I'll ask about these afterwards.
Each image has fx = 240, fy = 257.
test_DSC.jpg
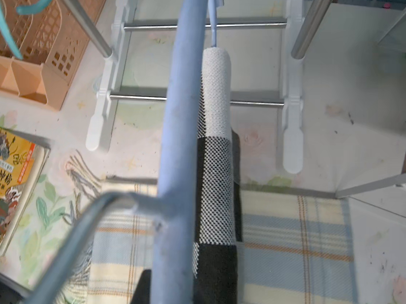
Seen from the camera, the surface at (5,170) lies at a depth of 19 inches.
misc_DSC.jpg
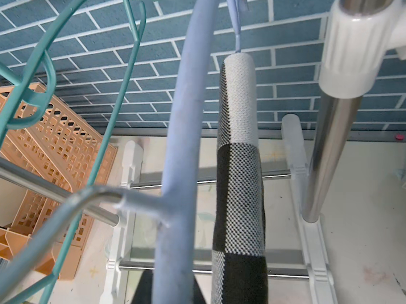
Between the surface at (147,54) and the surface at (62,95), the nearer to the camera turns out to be the surface at (147,54).
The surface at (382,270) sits 17 inches from the camera.
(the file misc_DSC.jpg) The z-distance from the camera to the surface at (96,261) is 21 inches.
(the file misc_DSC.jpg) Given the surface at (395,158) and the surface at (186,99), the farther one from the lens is the surface at (395,158).
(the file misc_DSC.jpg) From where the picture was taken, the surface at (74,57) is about 18 inches away.
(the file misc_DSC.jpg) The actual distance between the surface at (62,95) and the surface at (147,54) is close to 13 inches.
